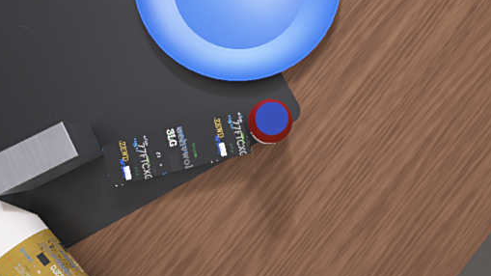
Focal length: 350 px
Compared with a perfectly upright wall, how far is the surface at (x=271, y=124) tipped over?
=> 90 degrees
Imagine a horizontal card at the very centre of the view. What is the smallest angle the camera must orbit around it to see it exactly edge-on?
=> 88 degrees
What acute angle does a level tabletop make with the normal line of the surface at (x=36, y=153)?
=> 90 degrees
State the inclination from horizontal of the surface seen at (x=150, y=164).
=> 0 degrees
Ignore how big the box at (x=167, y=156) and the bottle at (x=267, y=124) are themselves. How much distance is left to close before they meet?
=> 0.005 metres
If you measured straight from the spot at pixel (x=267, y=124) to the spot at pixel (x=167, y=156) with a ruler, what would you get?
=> 0.142 metres
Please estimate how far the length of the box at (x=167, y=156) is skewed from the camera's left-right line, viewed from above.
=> 14 degrees
